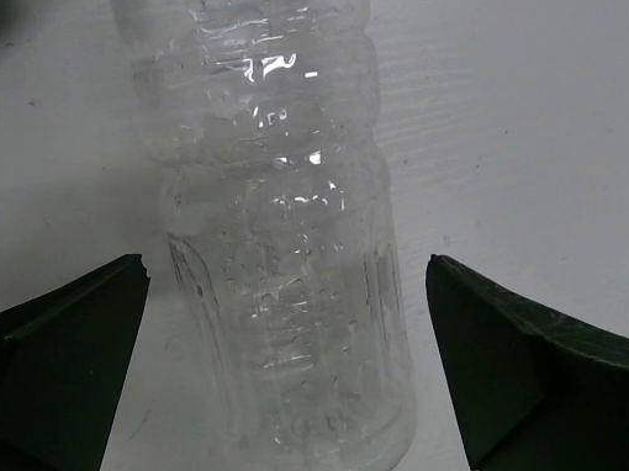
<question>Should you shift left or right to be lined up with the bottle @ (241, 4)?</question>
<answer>Left</answer>
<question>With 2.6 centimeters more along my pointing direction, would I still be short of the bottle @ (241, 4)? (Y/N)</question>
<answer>Y</answer>
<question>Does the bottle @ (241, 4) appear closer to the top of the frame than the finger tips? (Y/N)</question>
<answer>Y</answer>
